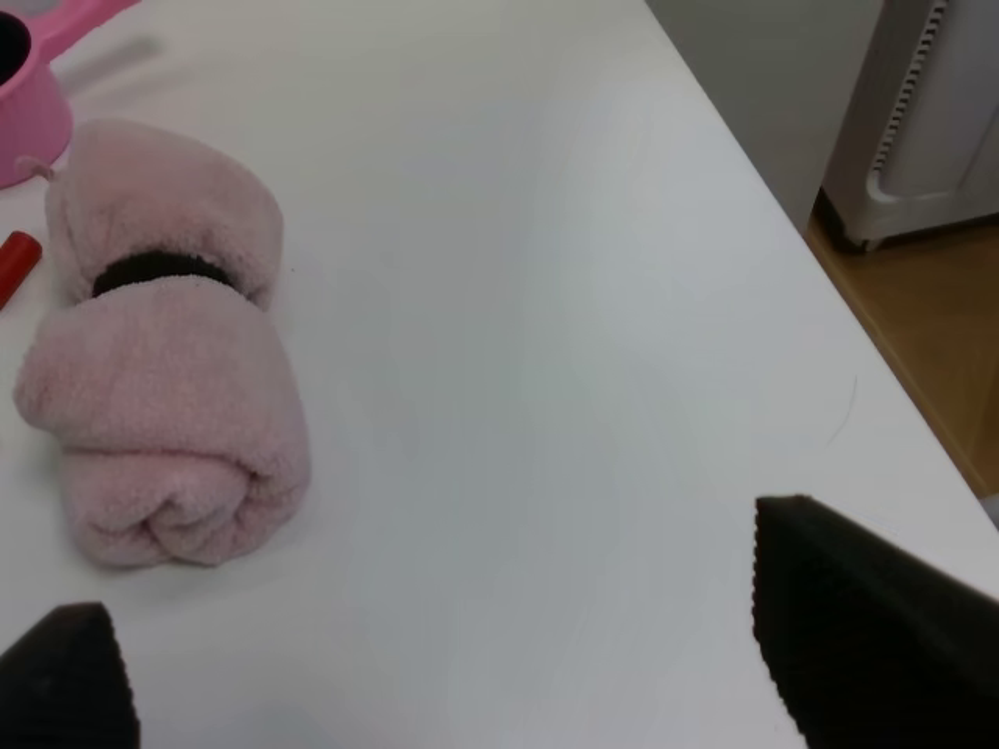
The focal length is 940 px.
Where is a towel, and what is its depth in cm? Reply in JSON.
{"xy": [161, 381], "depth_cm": 33.1}
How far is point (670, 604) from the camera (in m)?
0.35
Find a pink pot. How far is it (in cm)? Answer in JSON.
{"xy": [36, 117], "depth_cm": 47.8}
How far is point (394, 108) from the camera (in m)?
0.52
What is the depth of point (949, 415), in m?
1.35
